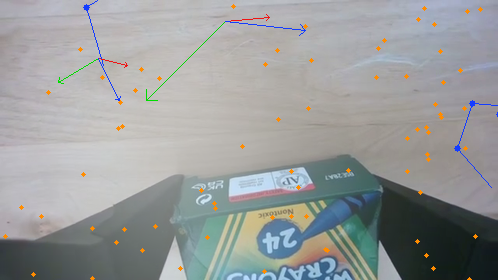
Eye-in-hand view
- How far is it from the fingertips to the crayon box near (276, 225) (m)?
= 0.027
